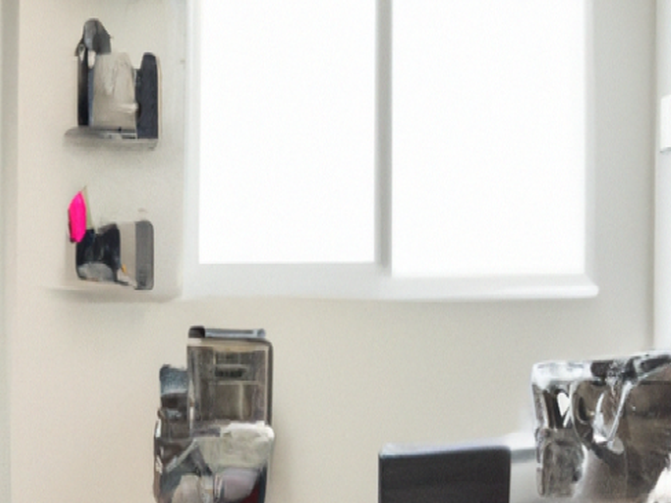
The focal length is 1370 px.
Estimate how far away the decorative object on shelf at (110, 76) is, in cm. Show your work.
Endpoints: (98, 20), (98, 139)
Actual span ≈ 36.8 cm
Span in the image = 139 - 20 = 119 px
Depth = focal length · actual span / span in the image = 1370 · 36.8 / 119 = 423.7 cm
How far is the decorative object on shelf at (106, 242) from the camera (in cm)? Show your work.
Endpoints: (82, 192), (82, 281)
Actual span ≈ 27.3 cm
Span in the image = 281 - 192 = 89 px
Depth = focal length · actual span / span in the image = 1370 · 27.3 / 89 = 420.2 cm
